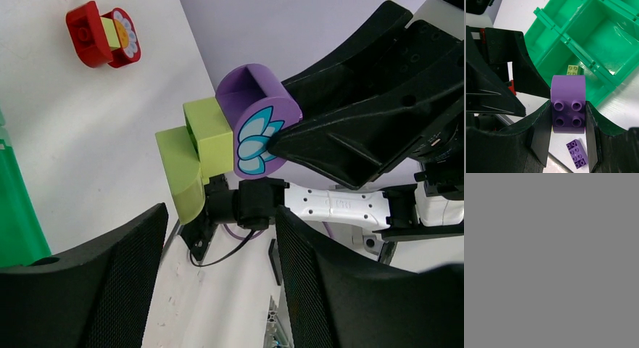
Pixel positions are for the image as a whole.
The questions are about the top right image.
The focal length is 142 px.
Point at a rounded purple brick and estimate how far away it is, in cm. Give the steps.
Position in the image: (568, 90)
Opposite edges: (568, 75), (568, 133)
Apparent size = 133 − 75 = 58 px
True size ≈ 5.9 cm
Depth = focal length × true size ÷ apparent size = 142 × 5.9 ÷ 58 = 14.4 cm
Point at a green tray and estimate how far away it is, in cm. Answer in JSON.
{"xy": [607, 43], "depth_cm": 36.9}
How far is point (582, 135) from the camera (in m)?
0.37
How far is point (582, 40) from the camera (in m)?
0.39
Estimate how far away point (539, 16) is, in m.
0.39
